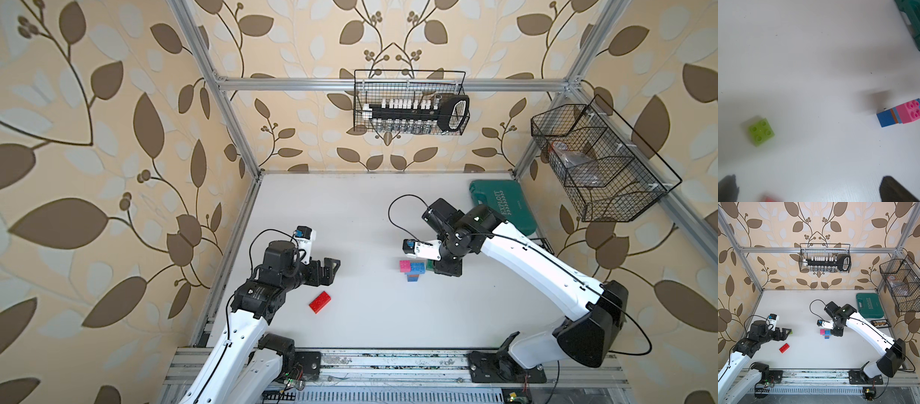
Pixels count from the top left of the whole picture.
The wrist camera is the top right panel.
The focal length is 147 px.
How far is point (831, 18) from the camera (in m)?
0.397
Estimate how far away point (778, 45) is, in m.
0.313
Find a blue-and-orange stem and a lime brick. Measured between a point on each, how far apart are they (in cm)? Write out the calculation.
Blue-and-orange stem: at (887, 117), depth ≈ 31.5 cm
Lime brick: at (761, 131), depth ≈ 22.9 cm
Gap in the image plane ≈ 24.4 cm
Depth gap = 31.5 - 22.9 = 8.6 cm
Distance = √(gap in the image plane² + depth gap²) = √(24.4² + 8.6²) = 25.9 cm
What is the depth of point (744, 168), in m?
0.223
